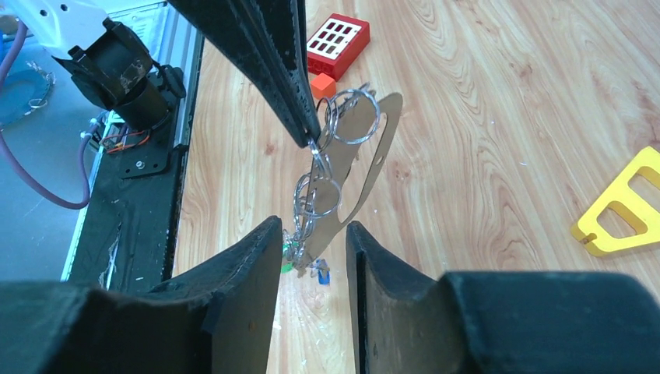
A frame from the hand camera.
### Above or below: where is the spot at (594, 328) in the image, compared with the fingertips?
below

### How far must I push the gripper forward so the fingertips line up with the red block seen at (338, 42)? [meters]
0.375 meters

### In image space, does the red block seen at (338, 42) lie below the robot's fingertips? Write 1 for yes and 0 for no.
0

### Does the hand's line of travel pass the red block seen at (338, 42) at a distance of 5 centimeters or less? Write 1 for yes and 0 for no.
0

